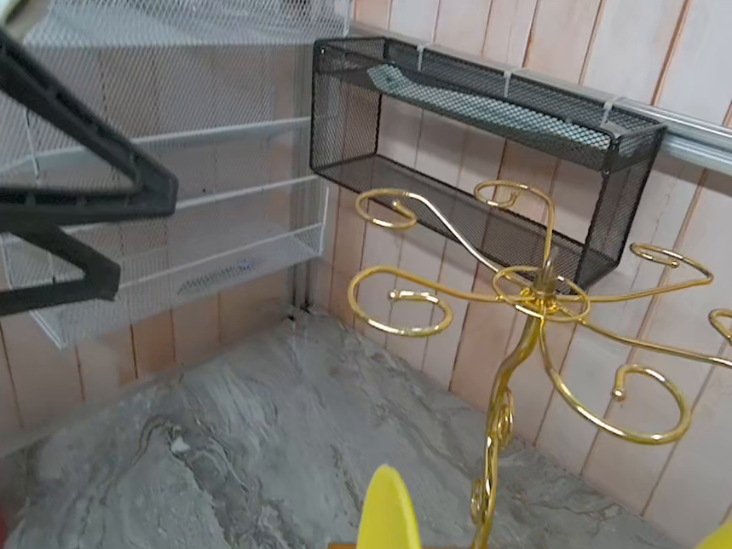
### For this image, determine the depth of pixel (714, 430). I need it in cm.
approx. 55.3 cm

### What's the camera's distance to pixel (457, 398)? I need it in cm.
approx. 74.9 cm

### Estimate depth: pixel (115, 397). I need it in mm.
approx. 709 mm

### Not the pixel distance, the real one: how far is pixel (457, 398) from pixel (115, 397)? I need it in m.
approx. 0.422 m

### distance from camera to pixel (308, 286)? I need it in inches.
approx. 36.0 in

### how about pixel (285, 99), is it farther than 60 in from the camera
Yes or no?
no

